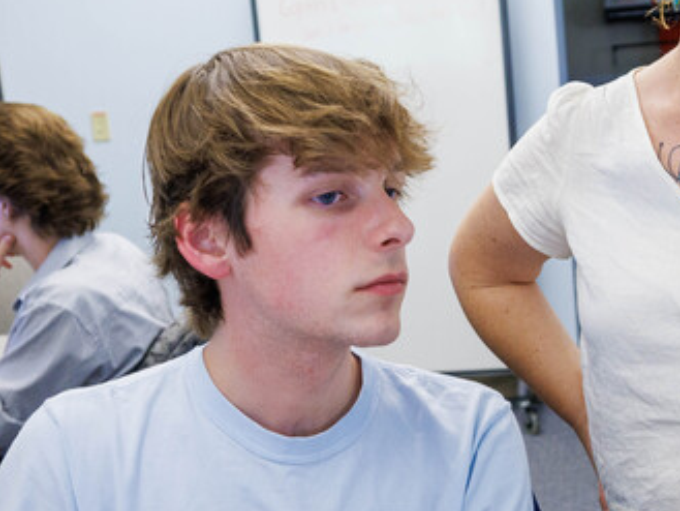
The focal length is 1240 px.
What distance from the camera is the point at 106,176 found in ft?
15.8

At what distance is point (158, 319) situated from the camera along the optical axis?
2.29m

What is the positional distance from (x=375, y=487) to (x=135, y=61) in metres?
3.92

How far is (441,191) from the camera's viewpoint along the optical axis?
442 centimetres

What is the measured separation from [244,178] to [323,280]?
0.11 meters

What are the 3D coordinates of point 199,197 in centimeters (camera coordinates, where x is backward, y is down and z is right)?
(-111, -5, -12)

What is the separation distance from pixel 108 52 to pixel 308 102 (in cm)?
383

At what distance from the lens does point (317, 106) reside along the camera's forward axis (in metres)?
1.07

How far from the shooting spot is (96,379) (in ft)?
7.18

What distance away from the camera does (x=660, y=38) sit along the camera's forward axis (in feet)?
23.6

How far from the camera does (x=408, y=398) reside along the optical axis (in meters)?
1.08

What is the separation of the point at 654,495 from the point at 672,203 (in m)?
0.27

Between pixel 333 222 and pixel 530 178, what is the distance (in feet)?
0.89

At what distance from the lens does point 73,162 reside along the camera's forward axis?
2344 mm

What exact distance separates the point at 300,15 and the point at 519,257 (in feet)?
10.7

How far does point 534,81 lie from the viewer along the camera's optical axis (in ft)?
14.7

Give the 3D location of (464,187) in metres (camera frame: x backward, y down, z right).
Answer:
(-4.40, -0.24, 0.45)

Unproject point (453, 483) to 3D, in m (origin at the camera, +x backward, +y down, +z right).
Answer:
(-1.03, 0.19, 0.10)
